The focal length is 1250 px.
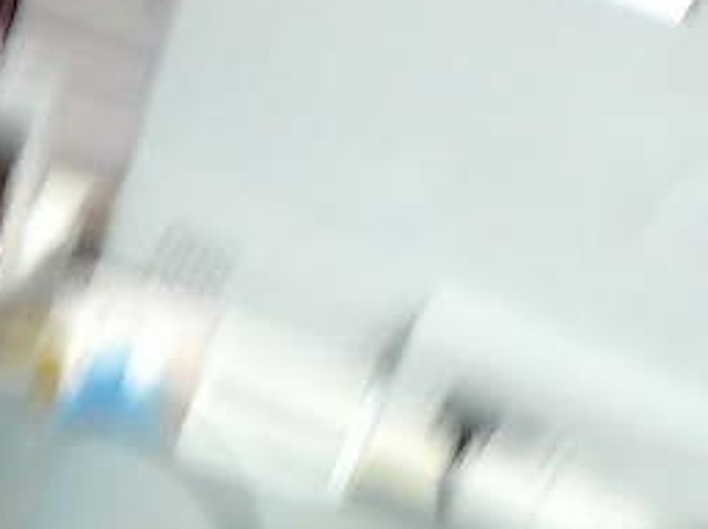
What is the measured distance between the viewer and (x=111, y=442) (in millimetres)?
686

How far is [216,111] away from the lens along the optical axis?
0.868m

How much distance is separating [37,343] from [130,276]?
16.1 cm

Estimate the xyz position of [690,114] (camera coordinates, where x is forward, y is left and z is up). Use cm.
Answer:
(79.8, -21.7, 9.7)

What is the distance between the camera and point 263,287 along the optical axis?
885mm

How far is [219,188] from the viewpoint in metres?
0.879

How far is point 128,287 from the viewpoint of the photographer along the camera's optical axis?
910 mm

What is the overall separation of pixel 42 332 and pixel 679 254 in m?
0.525

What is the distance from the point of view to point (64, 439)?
68.7cm

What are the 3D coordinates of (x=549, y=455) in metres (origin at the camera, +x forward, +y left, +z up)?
(0.858, -0.136, -0.133)

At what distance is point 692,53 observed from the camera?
31.17 inches

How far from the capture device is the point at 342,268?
0.868 metres

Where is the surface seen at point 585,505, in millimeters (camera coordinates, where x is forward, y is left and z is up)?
(846, -159, -166)

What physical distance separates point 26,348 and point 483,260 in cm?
39.0

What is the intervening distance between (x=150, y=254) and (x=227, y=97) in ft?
0.418

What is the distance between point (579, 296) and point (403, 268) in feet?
0.401

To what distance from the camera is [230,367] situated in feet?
2.955
